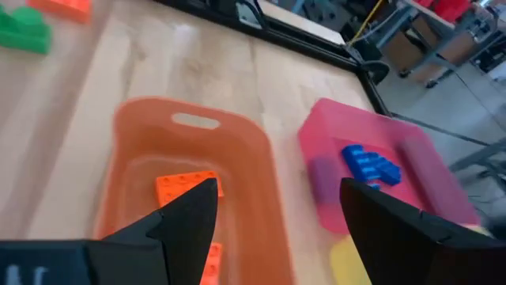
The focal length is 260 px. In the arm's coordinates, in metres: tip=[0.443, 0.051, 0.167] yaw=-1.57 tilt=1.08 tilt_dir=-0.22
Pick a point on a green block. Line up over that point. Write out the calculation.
Green block: at (25, 32)
Where the gripper would land: (194, 273)
Error right in the image: about -0.221 m
Error up in the image: about 0.208 m
Image right, in the arm's axes = (cos(yaw), sin(yaw)) = (cos(-1.57), sin(-1.57)) = (0.001, -1.000)
Image up, in the arm's axes = (-sin(yaw), cos(yaw)) = (1.000, 0.001)
Move = error right * image right + error up * image up = -0.221 * (0.001, -1.000) + 0.208 * (1.000, 0.001) = (0.208, 0.221) m
New position = tip + move = (0.443, 0.051) + (0.208, 0.221) = (0.651, 0.272) m
Length of the move = sqrt(0.208^2 + 0.221^2) = 0.303 m
Lined up to begin with (within 0.02 m)? 0.303 >= 0.02, so no
